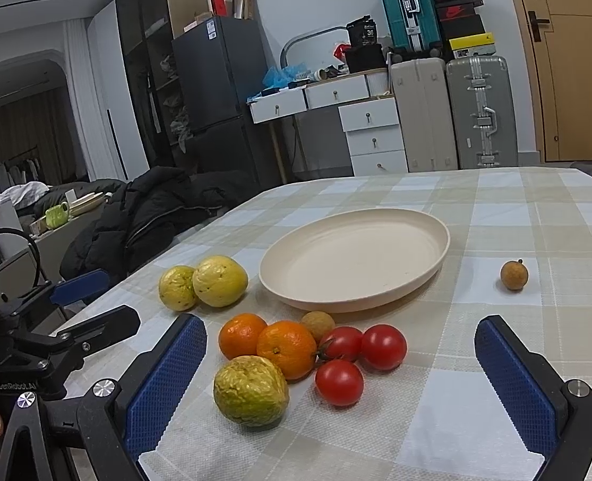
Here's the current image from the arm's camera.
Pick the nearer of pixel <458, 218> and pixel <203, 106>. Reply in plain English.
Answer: Pixel <458, 218> sits closer.
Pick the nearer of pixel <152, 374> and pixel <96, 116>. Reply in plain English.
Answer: Pixel <152, 374> sits closer.
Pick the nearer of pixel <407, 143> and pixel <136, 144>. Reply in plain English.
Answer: Pixel <407, 143> sits closer.
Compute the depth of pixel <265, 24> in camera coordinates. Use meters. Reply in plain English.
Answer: Maybe 2.4 m.
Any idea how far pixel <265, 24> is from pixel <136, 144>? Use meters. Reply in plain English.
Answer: They're about 1.8 m apart.
